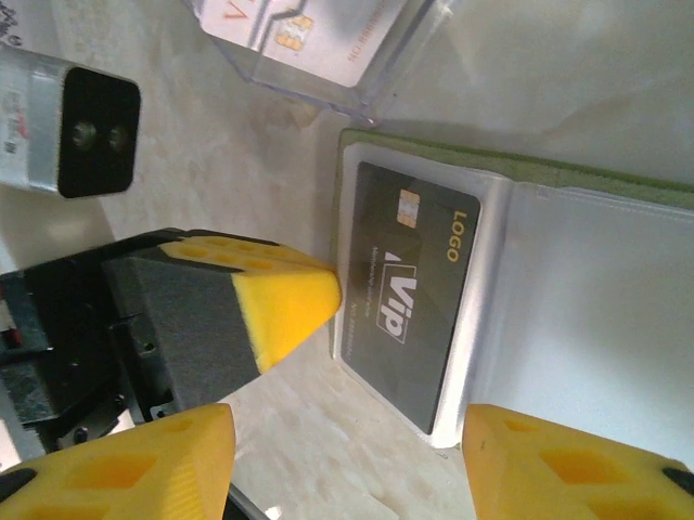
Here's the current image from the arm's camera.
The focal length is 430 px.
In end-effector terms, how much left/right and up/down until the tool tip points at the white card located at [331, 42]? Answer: Move 0.5 cm left and 7.7 cm up to align with the white card located at [331, 42].
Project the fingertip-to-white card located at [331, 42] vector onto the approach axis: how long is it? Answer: 8.0 cm or so.
